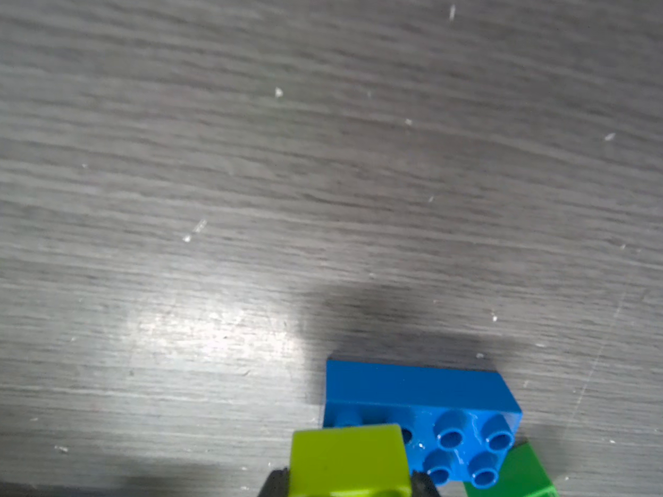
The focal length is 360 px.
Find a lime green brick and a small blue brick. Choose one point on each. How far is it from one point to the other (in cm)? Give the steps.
Lime green brick: at (351, 491), depth: about 8.5 cm
Small blue brick: at (457, 412), depth: about 11.2 cm
Gap in the image plane: about 3.4 cm
Depth gap = 11.2 - 8.5 = 2.7 cm
Distance = sqrt(gap in the image plane^2 + depth gap^2) = sqrt(3.4^2 + 2.7^2) = 4.3 cm
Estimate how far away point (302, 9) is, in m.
0.08
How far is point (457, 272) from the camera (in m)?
0.11
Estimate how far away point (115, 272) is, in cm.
10.5
